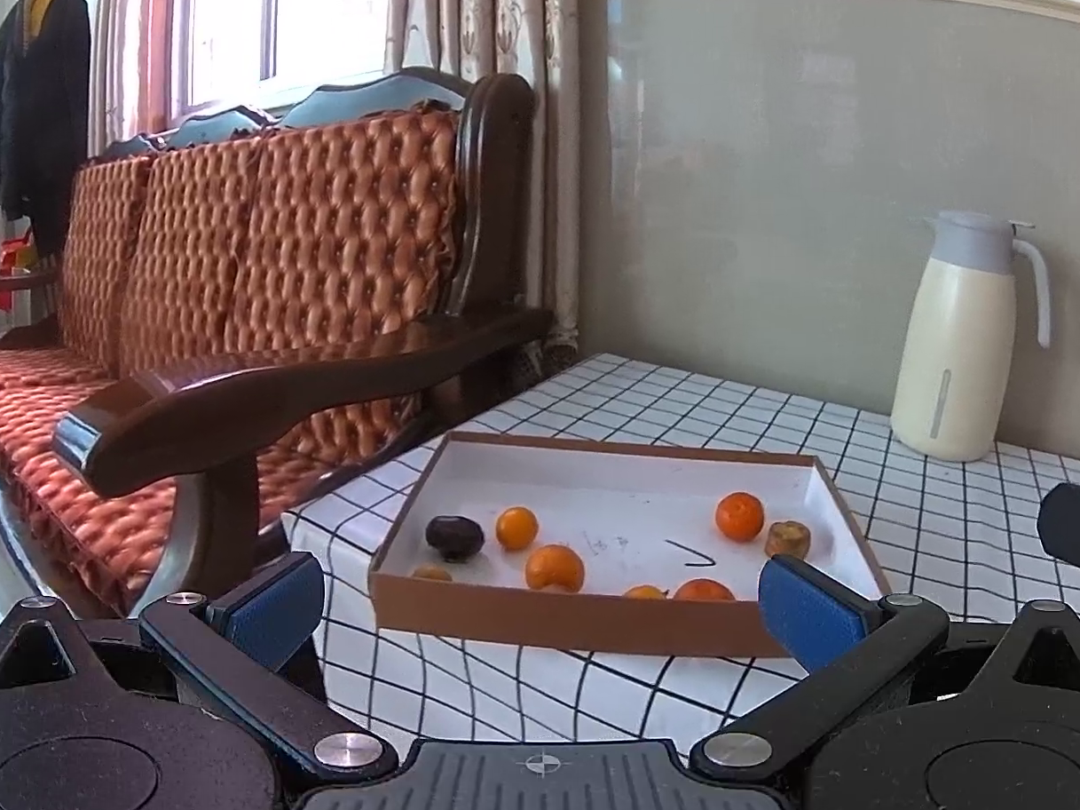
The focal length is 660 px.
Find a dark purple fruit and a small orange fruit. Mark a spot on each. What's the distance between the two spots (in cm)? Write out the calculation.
Dark purple fruit: at (453, 536), depth ~ 46.1 cm
Small orange fruit: at (555, 564), depth ~ 42.5 cm
Difference across the image ~ 7.3 cm
Depth difference = 46.1 - 42.5 = 3.6 cm
Total distance = sqrt(difference across the image**2 + depth difference**2) = sqrt(7.3**2 + 3.6**2) = 8.1 cm
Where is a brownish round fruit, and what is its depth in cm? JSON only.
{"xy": [699, 589], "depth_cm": 39.6}
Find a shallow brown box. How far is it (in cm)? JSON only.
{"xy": [634, 508], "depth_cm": 54.8}
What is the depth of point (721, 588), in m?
0.395
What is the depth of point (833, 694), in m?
0.069
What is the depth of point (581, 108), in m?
0.916
